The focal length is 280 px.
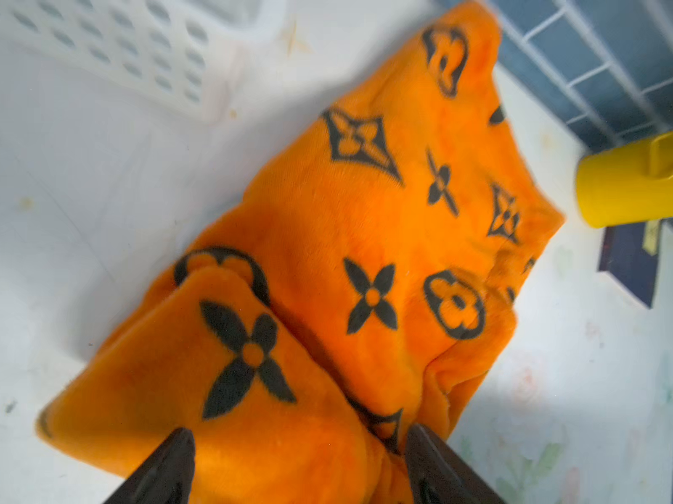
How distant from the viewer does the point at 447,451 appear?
7.8 cm

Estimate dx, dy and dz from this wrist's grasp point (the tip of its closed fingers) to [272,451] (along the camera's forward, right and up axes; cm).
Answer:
(2.0, -1.6, -2.4)

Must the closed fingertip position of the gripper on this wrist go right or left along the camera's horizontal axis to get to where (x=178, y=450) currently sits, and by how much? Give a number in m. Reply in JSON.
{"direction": "left", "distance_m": 0.034}

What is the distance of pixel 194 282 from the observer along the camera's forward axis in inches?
4.71

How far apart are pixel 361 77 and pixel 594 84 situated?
12.38 inches

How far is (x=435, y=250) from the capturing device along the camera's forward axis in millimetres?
235

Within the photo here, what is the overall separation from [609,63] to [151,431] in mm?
508

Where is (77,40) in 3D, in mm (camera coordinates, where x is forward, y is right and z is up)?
(122, -122, 93)

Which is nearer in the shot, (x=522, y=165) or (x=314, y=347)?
(x=314, y=347)

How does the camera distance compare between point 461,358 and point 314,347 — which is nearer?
point 314,347

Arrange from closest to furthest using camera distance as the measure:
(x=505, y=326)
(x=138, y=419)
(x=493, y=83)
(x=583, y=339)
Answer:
1. (x=138, y=419)
2. (x=505, y=326)
3. (x=493, y=83)
4. (x=583, y=339)

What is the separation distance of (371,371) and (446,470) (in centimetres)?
10.3

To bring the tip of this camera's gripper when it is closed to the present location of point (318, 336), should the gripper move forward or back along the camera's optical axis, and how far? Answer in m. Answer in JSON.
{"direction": "forward", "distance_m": 0.067}

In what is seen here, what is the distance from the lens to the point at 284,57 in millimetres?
205

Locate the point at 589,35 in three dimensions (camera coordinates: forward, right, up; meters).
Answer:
(0.327, 0.251, 0.205)

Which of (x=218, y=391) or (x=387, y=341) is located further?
(x=387, y=341)

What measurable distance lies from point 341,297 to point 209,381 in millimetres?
81

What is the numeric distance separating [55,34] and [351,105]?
0.158 m

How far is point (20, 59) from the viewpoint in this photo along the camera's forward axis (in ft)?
0.423

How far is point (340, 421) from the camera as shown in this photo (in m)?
0.136

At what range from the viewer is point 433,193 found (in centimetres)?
22.9

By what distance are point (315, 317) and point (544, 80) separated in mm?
406

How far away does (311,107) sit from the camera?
0.214 metres

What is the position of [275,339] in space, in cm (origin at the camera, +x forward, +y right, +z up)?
(13.3, -3.0, -4.0)

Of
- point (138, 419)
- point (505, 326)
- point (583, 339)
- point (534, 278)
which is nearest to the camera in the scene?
point (138, 419)

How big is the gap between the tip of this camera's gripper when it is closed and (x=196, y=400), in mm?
45

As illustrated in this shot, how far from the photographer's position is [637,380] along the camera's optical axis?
467mm
